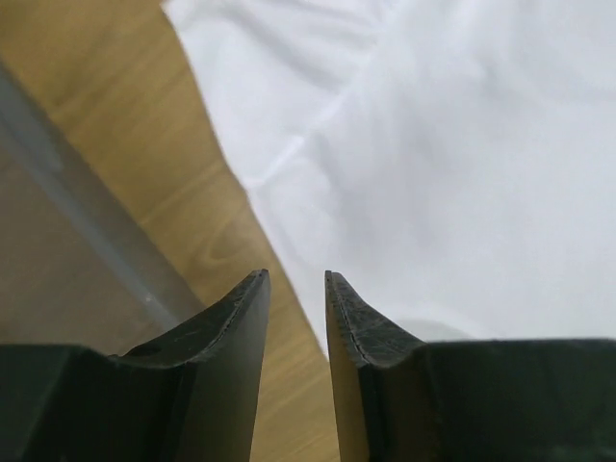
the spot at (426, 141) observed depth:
26.0 cm
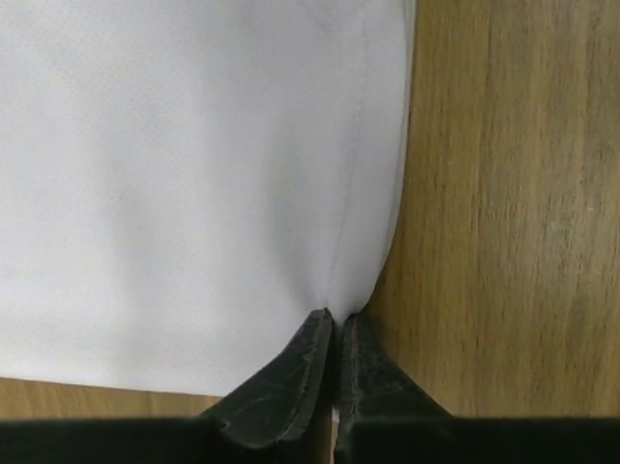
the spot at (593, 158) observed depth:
12.6 cm
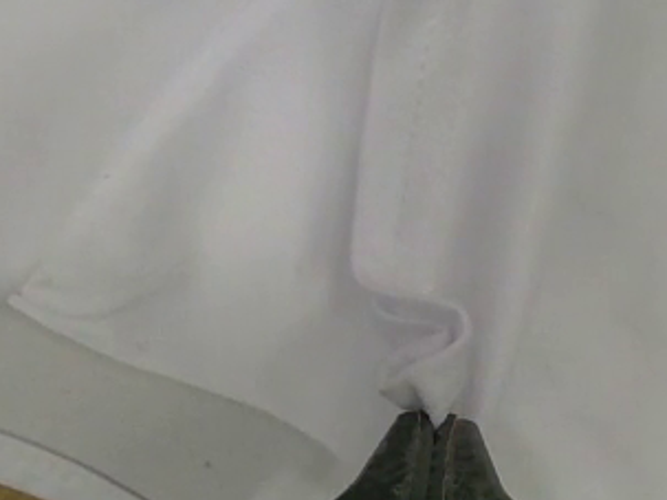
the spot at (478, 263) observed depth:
16.7 cm
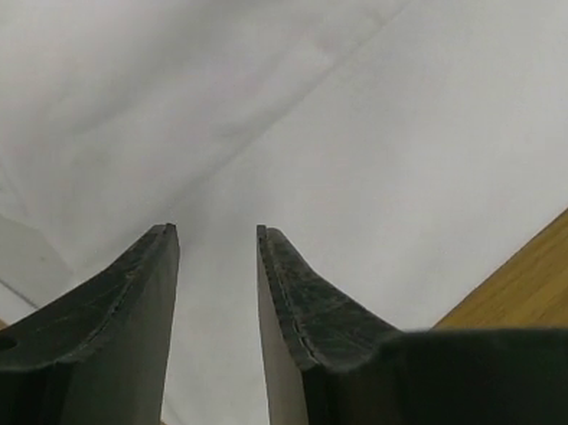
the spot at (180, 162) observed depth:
17.5 cm
